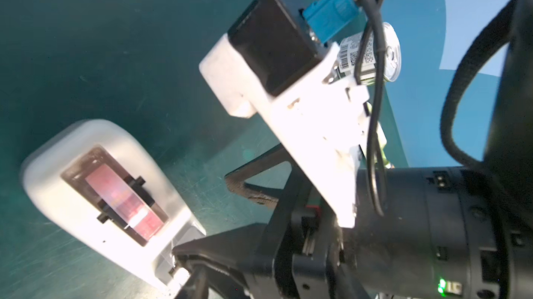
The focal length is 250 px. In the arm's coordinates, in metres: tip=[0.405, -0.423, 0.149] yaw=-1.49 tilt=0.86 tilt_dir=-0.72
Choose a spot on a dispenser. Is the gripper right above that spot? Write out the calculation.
Dispenser: pixel (70, 155)
Where the gripper would land: (256, 247)
Offset right in the image: about -0.059 m
Offset up in the image: about 0.034 m
Image right, in the arm's axes = (cos(yaw), sin(yaw)) = (cos(-1.49), sin(-1.49)) = (0.081, -0.997)
Image up, in the arm's axes = (-sin(yaw), cos(yaw)) = (0.997, 0.081)
Move = offset right * image right + offset up * image up = -0.059 * (0.081, -0.997) + 0.034 * (0.997, 0.081) = (0.029, 0.062) m
Goal = tip + move = (0.405, -0.423) + (0.029, 0.062) = (0.434, -0.361) m
Distance to move = sqrt(0.029^2 + 0.062^2) = 0.068 m
Lined up (within 0.02 m)? 0.068 >= 0.02, so no
